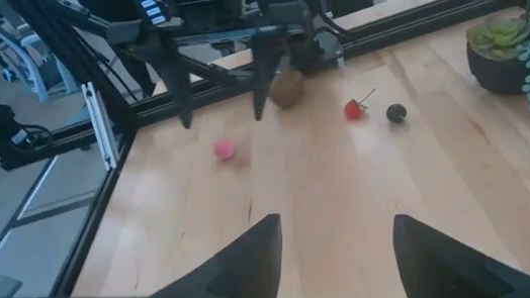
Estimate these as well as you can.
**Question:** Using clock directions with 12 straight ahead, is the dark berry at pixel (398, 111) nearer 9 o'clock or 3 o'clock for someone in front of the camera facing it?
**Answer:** 9 o'clock

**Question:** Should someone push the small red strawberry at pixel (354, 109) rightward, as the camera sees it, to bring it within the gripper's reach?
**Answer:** No

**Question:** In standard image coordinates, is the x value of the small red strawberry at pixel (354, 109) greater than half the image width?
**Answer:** Yes

